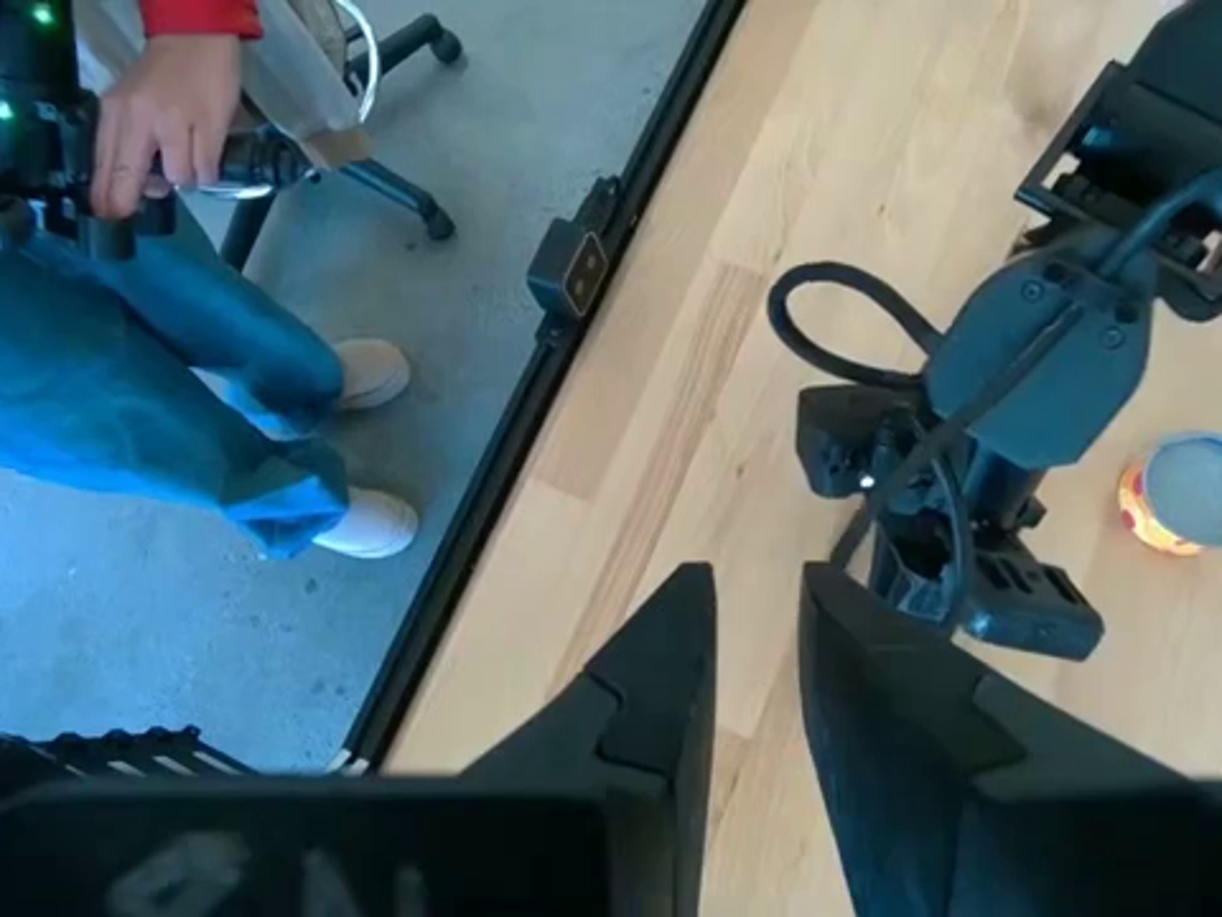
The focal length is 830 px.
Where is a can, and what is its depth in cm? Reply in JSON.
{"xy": [1195, 487], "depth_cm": 44.3}
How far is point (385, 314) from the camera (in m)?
1.456
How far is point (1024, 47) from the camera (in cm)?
55.9
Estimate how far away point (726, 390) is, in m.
0.518
